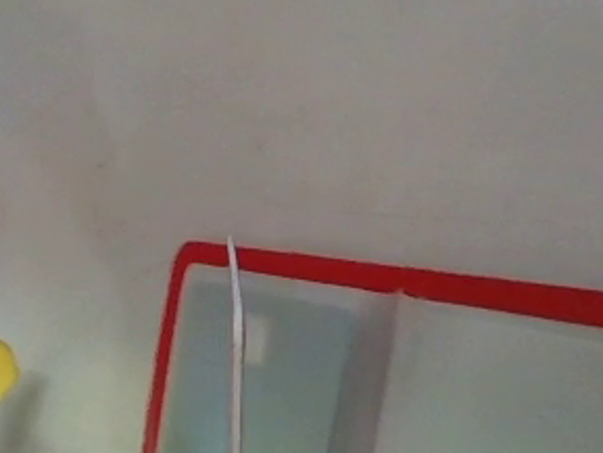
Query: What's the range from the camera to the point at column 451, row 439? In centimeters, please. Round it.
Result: Somewhere near 15 cm.
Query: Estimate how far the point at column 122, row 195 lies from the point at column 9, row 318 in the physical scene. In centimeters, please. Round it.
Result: Somewhere around 7 cm.
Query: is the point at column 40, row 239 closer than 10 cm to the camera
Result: No
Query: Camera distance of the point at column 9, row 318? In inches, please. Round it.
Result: Roughly 11 in.
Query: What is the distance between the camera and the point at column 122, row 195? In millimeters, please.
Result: The depth is 247 mm.
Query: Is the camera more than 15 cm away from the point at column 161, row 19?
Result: Yes
